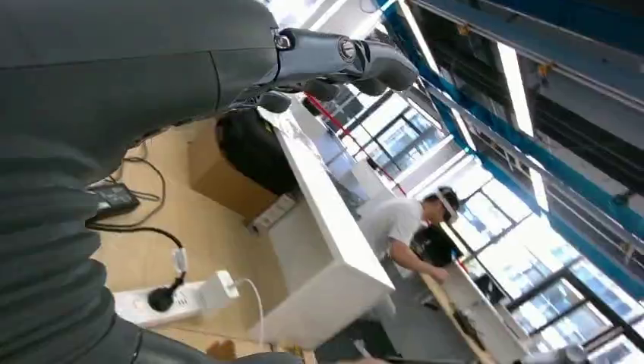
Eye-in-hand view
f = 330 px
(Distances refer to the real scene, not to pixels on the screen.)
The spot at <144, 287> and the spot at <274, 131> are 17.8 inches apart.
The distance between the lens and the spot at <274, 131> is 31.8 inches.
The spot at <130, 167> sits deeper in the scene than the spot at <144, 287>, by 5.8 inches.
